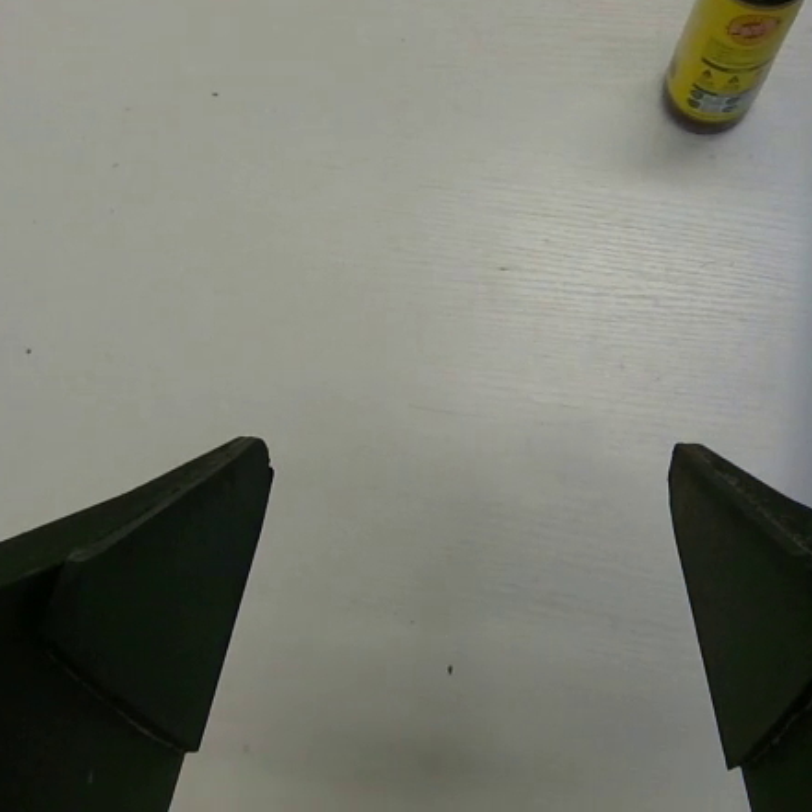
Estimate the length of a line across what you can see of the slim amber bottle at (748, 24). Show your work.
Physical size ≈ 3.7 cm
Edge pixels: (697, 3), (783, 39)
Apparent size = √((783 - 697)² + (39 - 3)²) = 93 px
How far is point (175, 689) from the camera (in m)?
0.109
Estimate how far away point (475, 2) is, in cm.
37.3
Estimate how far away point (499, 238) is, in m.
0.359
